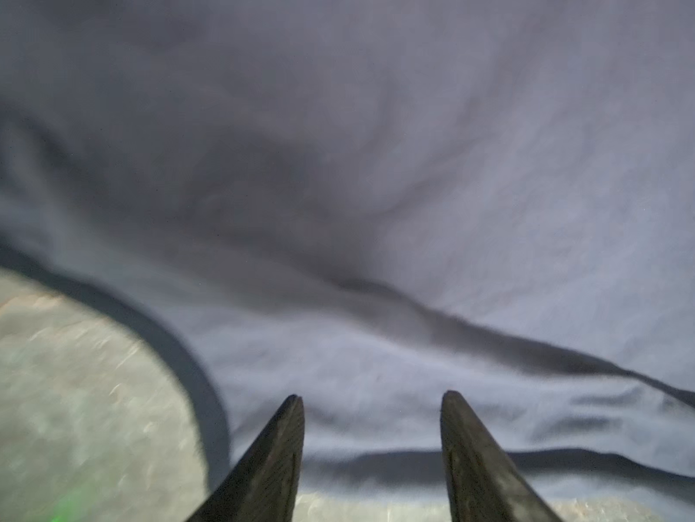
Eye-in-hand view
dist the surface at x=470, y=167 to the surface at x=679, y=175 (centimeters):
11.7
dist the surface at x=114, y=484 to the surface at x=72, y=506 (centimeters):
2.2
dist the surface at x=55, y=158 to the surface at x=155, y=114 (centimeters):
4.2
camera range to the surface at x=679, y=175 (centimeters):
13.6
